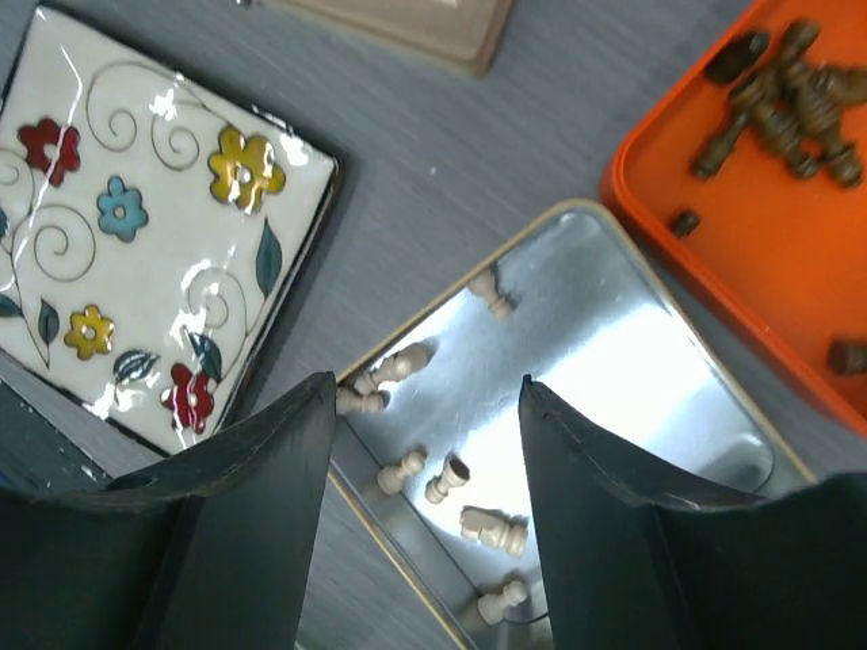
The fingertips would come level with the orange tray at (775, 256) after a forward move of 115 millimetres.
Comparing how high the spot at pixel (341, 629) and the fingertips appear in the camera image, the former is lower.
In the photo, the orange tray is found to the right of the gripper.
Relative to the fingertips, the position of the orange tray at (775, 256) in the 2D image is higher.
